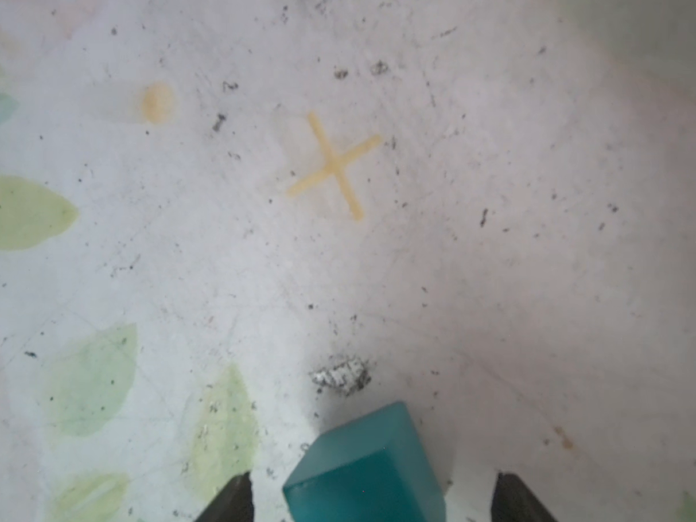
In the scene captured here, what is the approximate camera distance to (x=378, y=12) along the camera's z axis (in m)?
0.12

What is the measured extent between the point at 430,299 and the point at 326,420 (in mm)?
47

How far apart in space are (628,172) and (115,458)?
0.18m

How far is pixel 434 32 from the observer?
0.11 meters

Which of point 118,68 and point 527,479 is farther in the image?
point 118,68

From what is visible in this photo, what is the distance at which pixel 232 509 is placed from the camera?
83 mm

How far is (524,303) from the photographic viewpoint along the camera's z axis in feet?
0.34

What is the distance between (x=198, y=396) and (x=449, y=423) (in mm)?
81

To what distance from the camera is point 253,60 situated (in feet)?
0.41

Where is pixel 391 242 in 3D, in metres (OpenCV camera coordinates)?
(0.013, -0.005, 0.114)

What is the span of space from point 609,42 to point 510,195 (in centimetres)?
4.5

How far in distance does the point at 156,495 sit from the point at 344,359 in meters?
0.08

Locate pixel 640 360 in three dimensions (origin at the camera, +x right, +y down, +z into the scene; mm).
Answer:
(79, 25, 97)

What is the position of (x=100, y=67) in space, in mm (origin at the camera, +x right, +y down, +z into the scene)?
(-82, -60, 138)

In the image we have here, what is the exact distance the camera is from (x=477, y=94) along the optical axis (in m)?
0.11

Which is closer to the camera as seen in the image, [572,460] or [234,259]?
[572,460]

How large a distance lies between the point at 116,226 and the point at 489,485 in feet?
0.47

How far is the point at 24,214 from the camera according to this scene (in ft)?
0.48

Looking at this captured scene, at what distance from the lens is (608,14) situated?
3.95 inches

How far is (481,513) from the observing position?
0.351 feet
